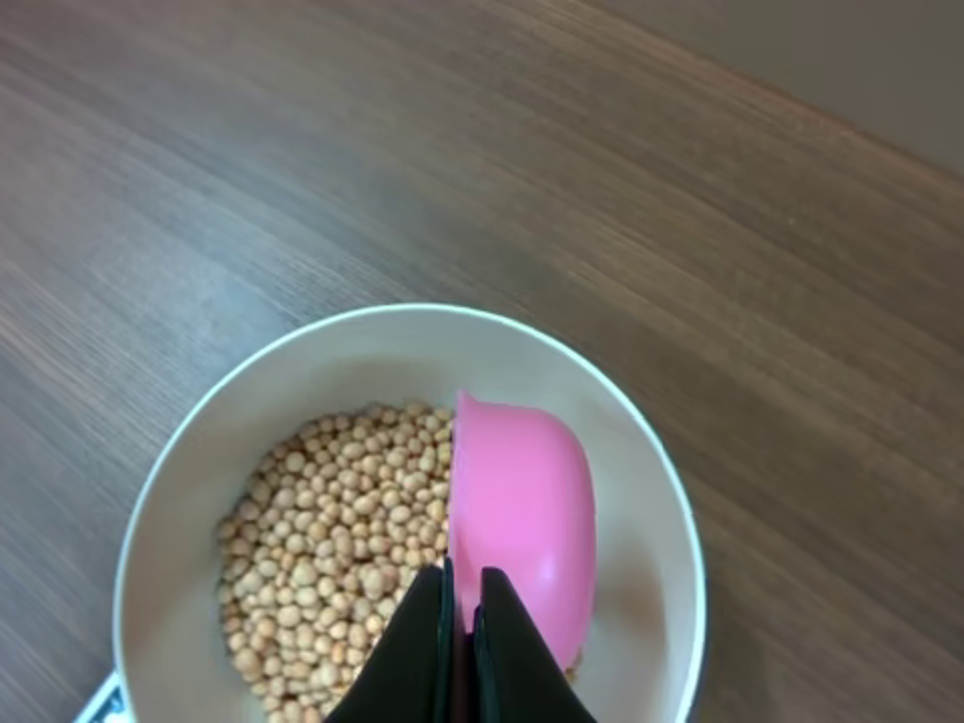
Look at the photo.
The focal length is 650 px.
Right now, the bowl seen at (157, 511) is 14.2 centimetres from the gripper tips.
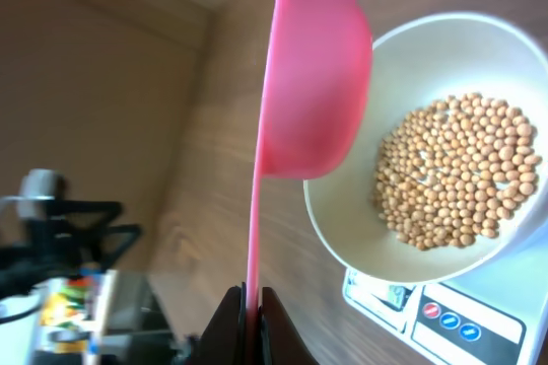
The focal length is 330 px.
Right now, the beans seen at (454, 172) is 19.6 centimetres from the gripper tips.
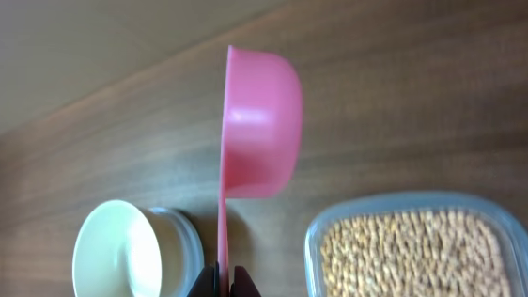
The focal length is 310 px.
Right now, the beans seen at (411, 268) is 23.3 centimetres from the gripper tips.
